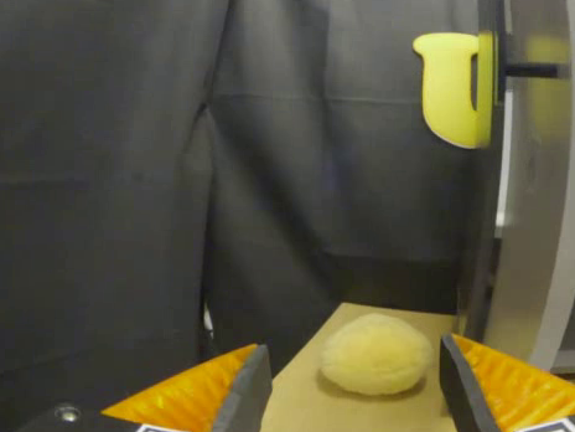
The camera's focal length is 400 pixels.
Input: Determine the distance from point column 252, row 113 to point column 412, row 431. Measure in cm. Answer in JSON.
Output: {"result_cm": 91.6}
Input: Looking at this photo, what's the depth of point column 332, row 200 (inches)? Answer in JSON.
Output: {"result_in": 40.5}
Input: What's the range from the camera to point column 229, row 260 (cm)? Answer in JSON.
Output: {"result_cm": 112.8}
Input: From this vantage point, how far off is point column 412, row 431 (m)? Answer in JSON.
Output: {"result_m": 0.464}
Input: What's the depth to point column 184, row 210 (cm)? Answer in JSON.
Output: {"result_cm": 96.9}
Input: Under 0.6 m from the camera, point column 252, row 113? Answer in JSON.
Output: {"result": false}
